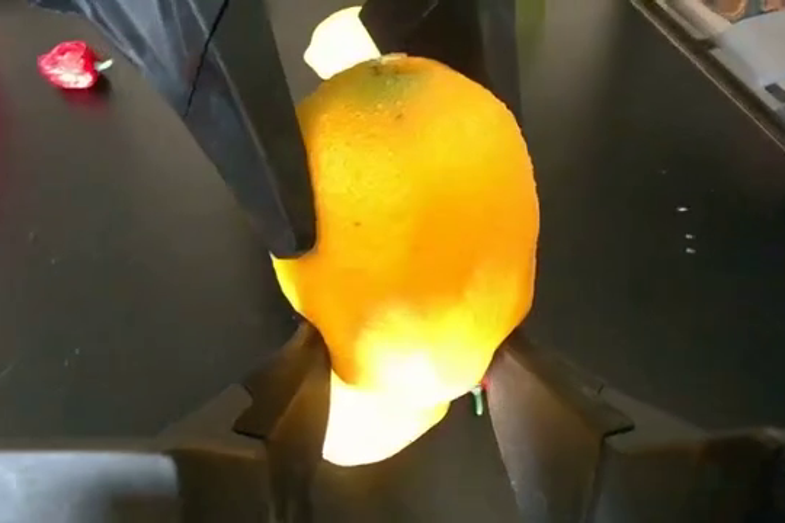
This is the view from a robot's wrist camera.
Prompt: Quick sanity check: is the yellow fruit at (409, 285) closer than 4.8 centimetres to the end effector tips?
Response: Yes

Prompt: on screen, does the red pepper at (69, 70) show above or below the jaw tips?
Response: Above

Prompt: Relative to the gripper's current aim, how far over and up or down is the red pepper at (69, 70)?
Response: Left: 22.3 centimetres and up: 7.3 centimetres

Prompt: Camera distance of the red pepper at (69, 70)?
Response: 33.1 centimetres

